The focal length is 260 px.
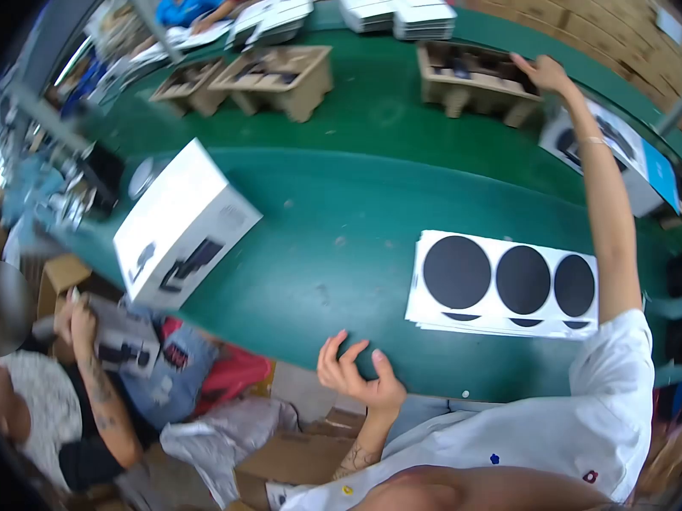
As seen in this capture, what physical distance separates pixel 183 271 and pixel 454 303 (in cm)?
38.6

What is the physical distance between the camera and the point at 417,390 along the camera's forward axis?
310 mm

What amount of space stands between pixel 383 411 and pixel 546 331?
255 millimetres

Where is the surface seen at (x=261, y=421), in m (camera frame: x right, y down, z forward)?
(-0.274, 0.546, 0.708)

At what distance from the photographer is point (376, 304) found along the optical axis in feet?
1.175

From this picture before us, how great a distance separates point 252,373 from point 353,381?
0.887 m

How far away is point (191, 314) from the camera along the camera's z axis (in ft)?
1.363

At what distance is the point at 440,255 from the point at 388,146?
0.226 meters

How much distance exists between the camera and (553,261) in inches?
11.25

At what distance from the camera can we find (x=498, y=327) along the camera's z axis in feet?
0.943

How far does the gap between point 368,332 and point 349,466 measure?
0.747 ft

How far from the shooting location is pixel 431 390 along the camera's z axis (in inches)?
12.13

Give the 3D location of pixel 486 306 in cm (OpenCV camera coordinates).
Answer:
(18.6, 6.6, 29.4)

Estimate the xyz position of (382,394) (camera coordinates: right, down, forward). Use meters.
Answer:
(0.047, 0.169, 0.283)

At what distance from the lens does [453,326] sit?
0.299m

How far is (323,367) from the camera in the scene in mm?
310

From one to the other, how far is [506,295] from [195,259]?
446mm

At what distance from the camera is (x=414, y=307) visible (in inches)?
12.61
